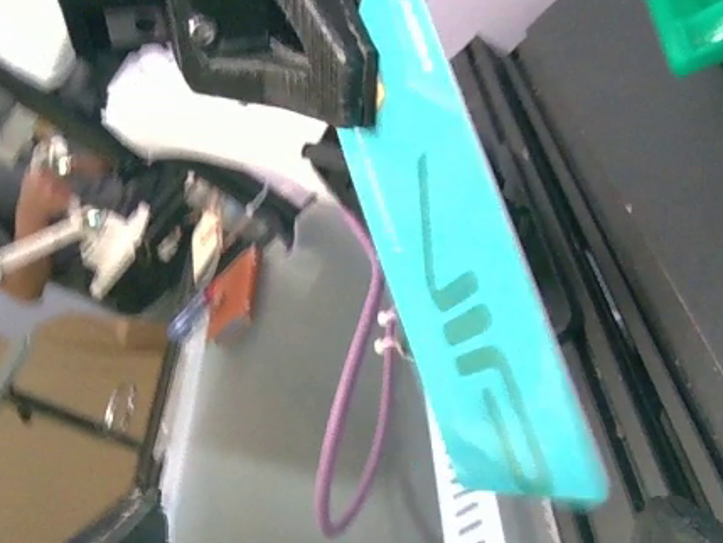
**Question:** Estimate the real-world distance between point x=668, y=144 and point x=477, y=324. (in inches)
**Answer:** About 13.5 inches.

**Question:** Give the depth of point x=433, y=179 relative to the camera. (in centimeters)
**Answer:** About 10.7 centimeters.

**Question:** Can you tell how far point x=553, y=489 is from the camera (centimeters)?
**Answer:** About 9.4 centimeters.

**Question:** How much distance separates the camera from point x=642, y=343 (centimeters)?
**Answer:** About 33.4 centimeters.

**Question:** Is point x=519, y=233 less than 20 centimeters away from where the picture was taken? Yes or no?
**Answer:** No.

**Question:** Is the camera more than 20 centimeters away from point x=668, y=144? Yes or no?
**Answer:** Yes.

